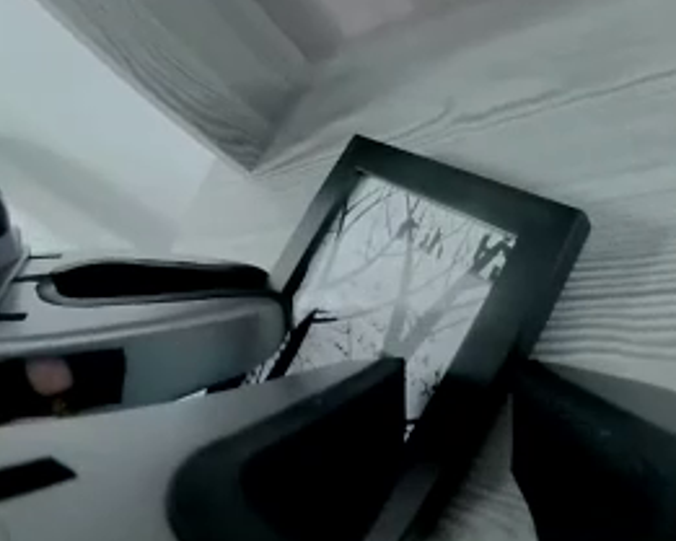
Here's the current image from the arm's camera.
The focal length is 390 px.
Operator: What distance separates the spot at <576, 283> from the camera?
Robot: 11.5 centimetres
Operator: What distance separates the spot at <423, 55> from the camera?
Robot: 22.5 centimetres
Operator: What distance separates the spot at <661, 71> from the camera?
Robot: 11.2 centimetres
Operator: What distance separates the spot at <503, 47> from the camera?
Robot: 18.0 centimetres
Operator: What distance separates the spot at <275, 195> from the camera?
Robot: 26.0 centimetres
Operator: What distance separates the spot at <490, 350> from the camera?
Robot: 11.4 centimetres
